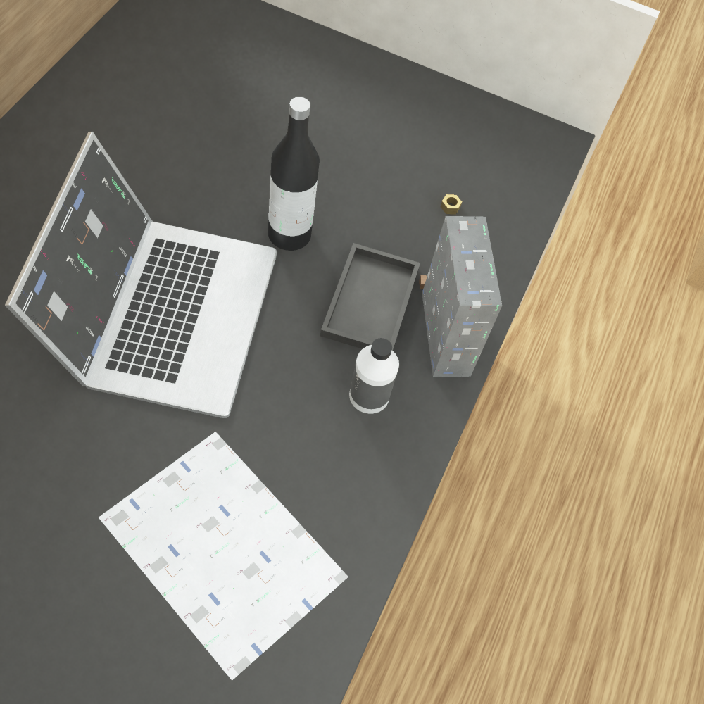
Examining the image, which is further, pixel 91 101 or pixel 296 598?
pixel 91 101

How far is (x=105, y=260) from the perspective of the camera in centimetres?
141.7

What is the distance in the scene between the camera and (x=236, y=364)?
1.418 metres

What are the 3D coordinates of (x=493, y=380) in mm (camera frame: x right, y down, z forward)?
(394, 80, 2516)

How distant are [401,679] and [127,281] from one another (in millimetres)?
1156

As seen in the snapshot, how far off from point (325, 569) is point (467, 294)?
1.446ft

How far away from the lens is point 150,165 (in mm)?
1626

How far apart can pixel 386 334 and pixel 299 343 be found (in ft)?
0.477

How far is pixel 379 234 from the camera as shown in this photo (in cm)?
160.1

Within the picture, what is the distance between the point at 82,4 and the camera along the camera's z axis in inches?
68.18

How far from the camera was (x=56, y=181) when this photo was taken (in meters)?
1.584

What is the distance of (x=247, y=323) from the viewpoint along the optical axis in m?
1.460

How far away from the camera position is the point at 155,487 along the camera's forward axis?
131.0cm

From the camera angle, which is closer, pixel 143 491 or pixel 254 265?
pixel 143 491

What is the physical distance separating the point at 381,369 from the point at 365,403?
0.301ft

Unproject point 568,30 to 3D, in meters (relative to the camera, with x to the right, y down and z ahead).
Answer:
(0.394, -0.585, 1.642)
